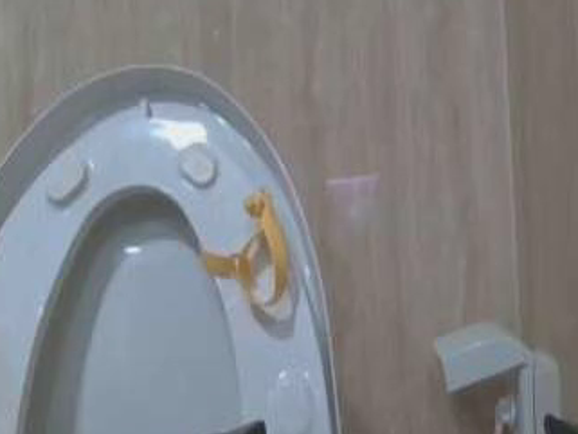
How far away does the lid @ x=137, y=359 sit from the point where this was shot?
=> About 60.5 cm.
What's the camera's distance to the spot at pixel x=474, y=114?
=> About 85.4 cm.
depth of the spot at pixel x=346, y=175
=> About 86.7 cm.
closer one? the spot at pixel x=186, y=112 / the spot at pixel x=49, y=71
=> The spot at pixel x=186, y=112.
